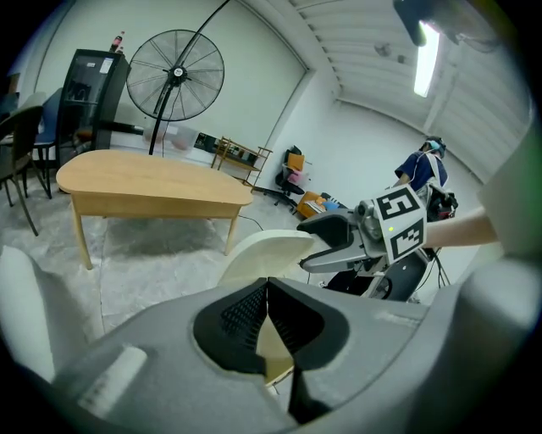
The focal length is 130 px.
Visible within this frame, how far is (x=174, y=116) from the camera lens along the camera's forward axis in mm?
749

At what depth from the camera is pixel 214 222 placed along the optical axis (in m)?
1.123

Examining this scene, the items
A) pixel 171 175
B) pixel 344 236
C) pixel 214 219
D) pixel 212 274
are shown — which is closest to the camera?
pixel 344 236

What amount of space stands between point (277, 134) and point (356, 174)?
166.6 cm

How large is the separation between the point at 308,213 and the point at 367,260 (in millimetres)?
2013

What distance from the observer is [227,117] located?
1.501 meters

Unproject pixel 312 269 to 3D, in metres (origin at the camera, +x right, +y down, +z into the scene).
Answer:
(0.065, 0.078, 0.172)

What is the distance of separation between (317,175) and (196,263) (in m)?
2.711

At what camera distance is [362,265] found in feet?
0.565

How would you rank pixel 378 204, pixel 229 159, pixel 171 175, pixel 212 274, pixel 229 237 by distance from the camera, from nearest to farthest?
1. pixel 378 204
2. pixel 171 175
3. pixel 212 274
4. pixel 229 237
5. pixel 229 159

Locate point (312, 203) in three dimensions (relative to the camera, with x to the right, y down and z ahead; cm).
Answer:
(80.8, -20.9, 219.1)

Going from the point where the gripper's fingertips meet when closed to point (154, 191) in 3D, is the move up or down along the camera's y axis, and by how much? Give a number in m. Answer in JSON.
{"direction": "up", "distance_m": 0.141}

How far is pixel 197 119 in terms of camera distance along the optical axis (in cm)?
130.0

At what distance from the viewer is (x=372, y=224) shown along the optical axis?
0.153 meters

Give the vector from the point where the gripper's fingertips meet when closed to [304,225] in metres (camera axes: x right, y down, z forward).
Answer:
(0.066, -0.033, 0.138)

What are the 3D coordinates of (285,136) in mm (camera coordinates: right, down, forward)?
(332, -1439, 2080)

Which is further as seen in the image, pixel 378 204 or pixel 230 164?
pixel 230 164

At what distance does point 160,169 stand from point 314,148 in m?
2.923

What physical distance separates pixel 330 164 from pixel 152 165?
283.2cm

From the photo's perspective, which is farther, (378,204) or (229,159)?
(229,159)

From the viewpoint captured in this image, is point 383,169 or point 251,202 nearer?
point 251,202

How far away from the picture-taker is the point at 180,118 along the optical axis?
2.548ft

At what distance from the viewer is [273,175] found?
2.534 metres

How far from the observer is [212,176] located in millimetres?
758

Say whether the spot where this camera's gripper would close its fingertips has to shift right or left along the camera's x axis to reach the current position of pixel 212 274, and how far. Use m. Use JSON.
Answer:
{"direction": "left", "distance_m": 0.343}

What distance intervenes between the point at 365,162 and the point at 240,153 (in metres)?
2.418

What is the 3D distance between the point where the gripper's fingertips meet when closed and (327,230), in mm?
168
